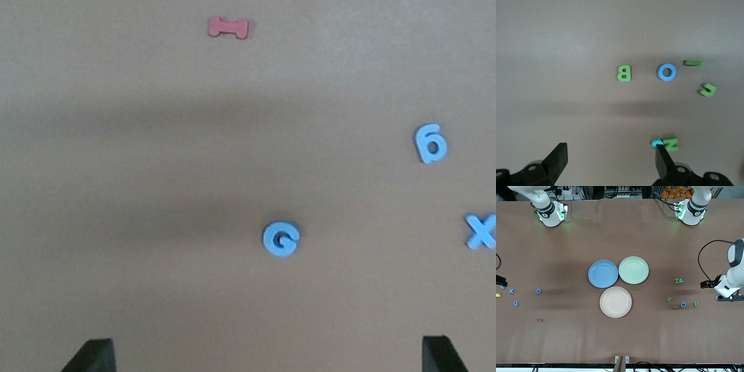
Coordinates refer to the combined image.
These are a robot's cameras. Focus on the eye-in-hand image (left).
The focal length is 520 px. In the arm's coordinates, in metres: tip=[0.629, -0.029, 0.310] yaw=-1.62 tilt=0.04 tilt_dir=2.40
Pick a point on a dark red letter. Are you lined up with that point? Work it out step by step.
Dark red letter: at (228, 30)
Spot straight below the gripper: (296, 171)
Error right in the image ≈ -0.058 m
Error up in the image ≈ 0.124 m
Image right, in the arm's axes = (cos(yaw), sin(yaw)) = (cos(-1.62), sin(-1.62)) = (-0.049, -0.999)
Image up, in the arm's axes = (-sin(yaw), cos(yaw)) = (0.999, -0.049)
Move = error right × image right + error up × image up = -0.058 × (-0.049, -0.999) + 0.124 × (0.999, -0.049) = (0.127, 0.052) m
New position = tip + move = (0.629, -0.029) + (0.127, 0.052) = (0.756, 0.023) m
Distance to move = √(0.127² + 0.052²) = 0.137 m
Lined up (within 0.02 m)? 0.137 ≥ 0.02, so no
